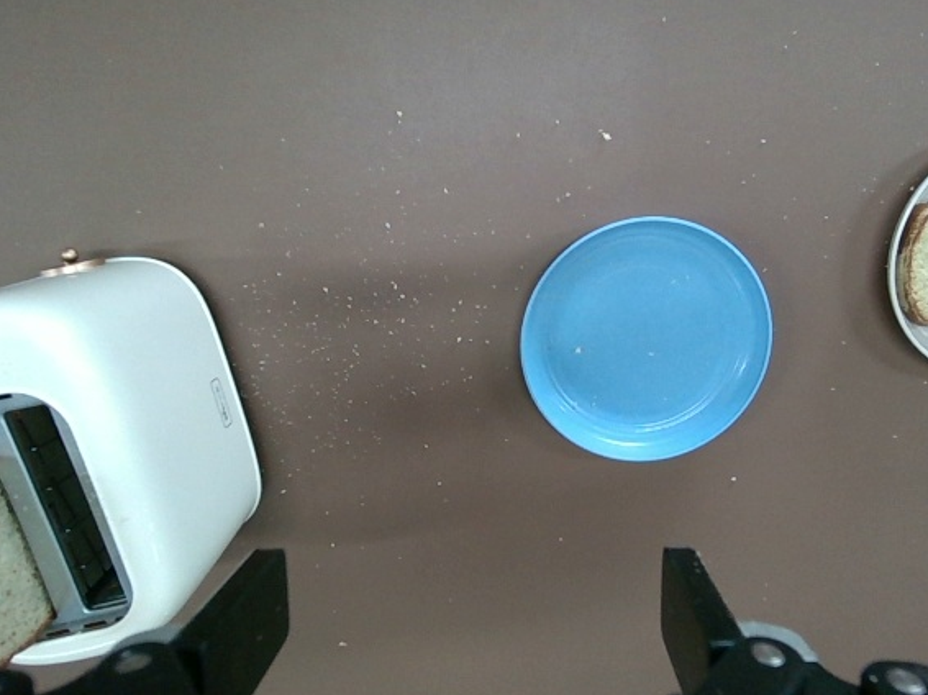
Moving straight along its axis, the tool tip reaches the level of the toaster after 0.186 m.
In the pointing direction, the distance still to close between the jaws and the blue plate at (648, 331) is 0.350 m.
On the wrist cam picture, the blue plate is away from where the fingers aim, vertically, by 0.023 m up.
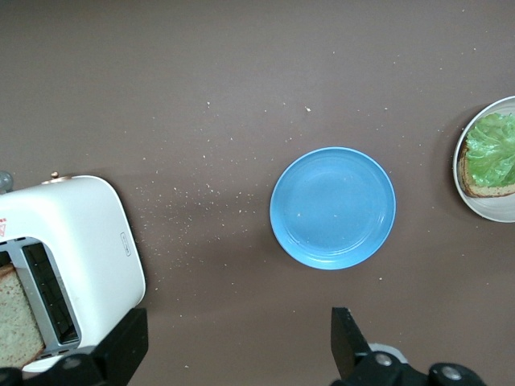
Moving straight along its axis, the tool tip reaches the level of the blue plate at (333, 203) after 0.345 m.
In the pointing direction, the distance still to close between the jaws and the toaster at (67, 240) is 0.189 m.
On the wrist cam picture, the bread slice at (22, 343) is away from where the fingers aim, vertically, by 0.120 m down.
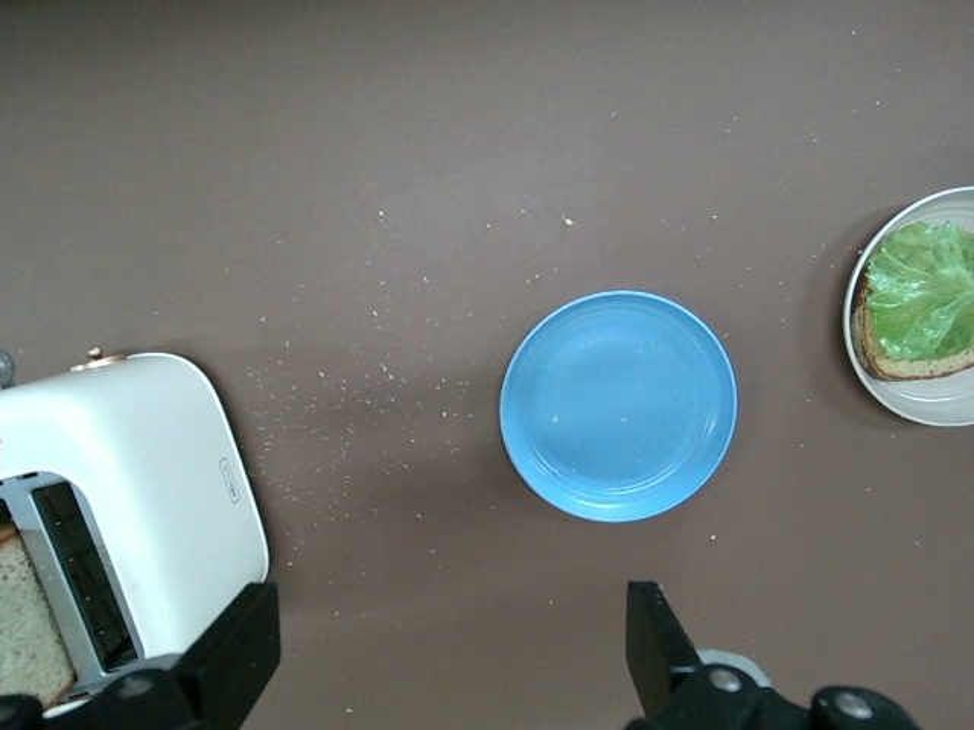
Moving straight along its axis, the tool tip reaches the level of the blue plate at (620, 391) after 0.345 m.
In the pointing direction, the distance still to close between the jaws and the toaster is 0.193 m.
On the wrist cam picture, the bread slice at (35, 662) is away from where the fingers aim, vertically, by 0.130 m down.
